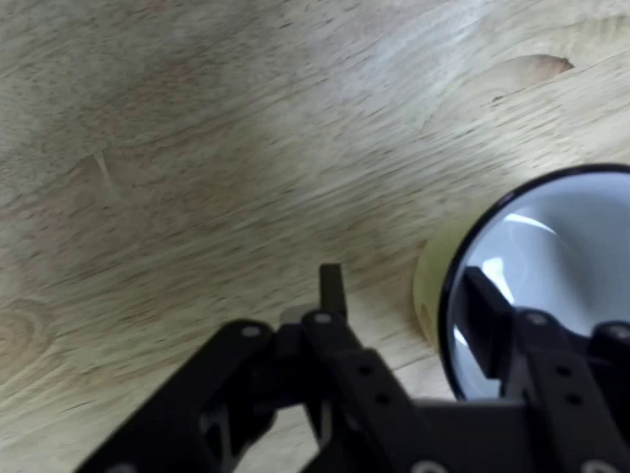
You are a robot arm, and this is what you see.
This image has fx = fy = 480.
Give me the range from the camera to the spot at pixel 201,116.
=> 23.2 cm.
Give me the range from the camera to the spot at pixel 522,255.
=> 22.1 cm.
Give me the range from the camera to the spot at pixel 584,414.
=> 8.3 cm.
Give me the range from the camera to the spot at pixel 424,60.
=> 22.8 cm.
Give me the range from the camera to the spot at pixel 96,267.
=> 23.6 cm.
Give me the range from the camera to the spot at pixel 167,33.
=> 23.1 cm.
